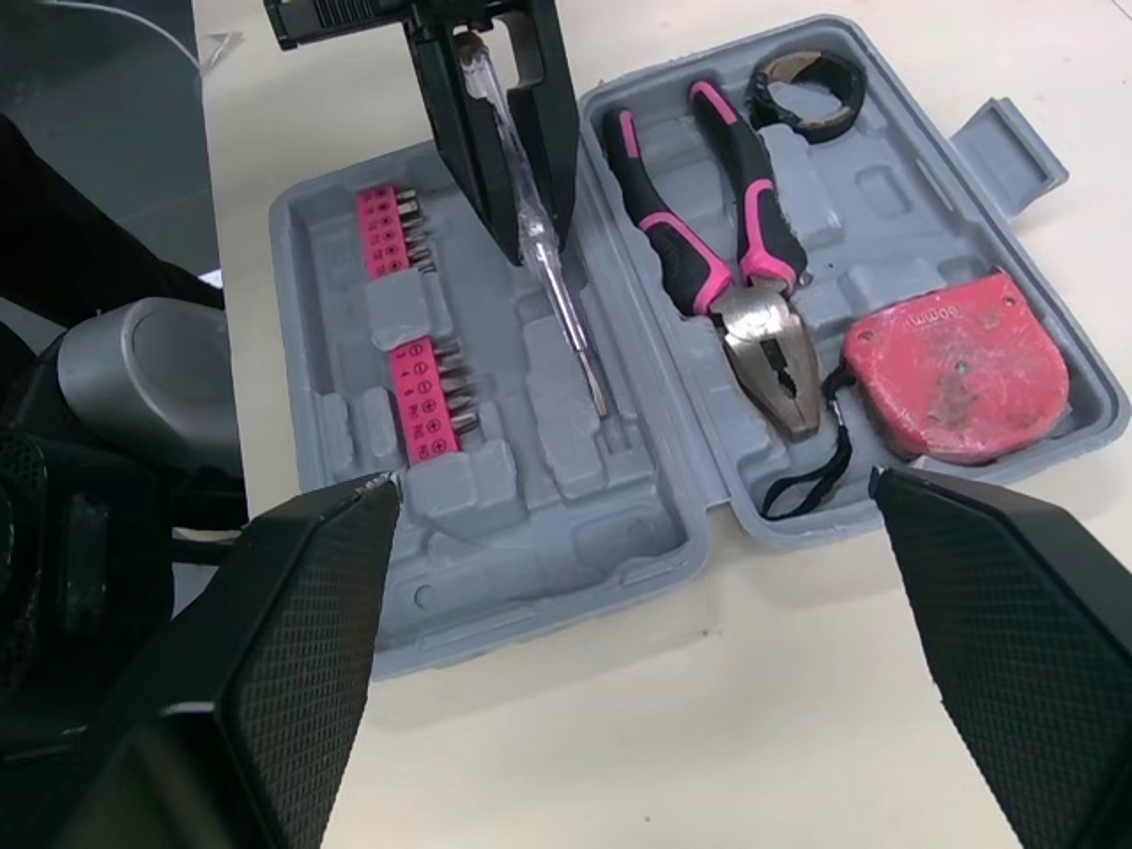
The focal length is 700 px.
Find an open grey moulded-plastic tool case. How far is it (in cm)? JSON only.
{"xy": [577, 512], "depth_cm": 21.9}
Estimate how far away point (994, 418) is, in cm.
20.3
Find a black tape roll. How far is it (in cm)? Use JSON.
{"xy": [807, 87], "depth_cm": 28.2}
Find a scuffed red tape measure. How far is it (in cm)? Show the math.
Pixel: (957, 361)
Edges: (872, 411), (1051, 339)
Apparent size = √((1051 - 872)² + (411 - 339)²) = 193 px
Real size ≈ 5.7 cm
Distance from the camera = focal length × real size / apparent size = 700 × 5.7 / 193 = 20.7 cm
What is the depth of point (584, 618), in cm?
19.9
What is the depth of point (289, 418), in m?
0.26
